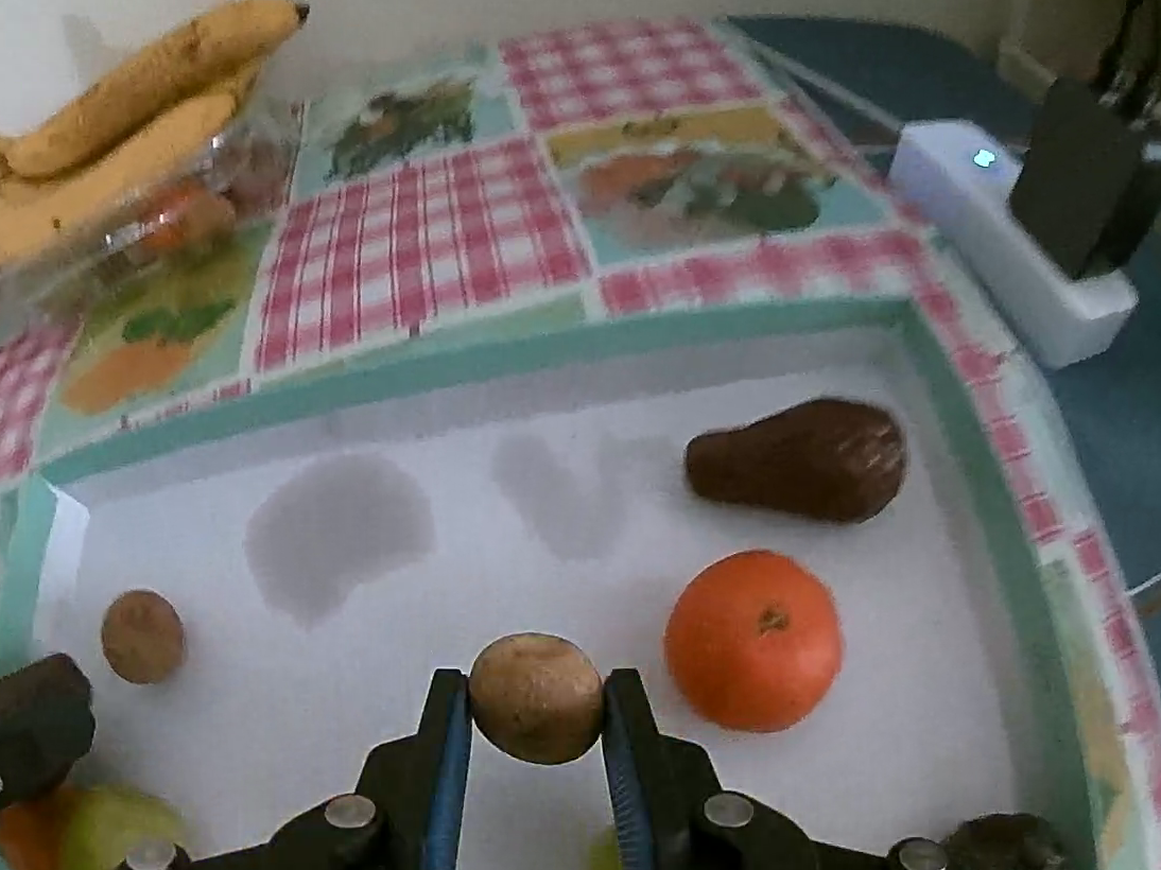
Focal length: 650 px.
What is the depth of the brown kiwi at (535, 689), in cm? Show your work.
True size ≈ 2.4 cm
Edge pixels: (535, 633), (535, 764)
Size in pixels = 764 - 633 = 131 px
Depth = focal length · true size / size in pixels = 650 · 2.4 / 131 = 11.9 cm
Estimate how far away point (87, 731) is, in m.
0.135
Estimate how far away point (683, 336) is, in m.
0.166
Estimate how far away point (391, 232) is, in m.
0.236
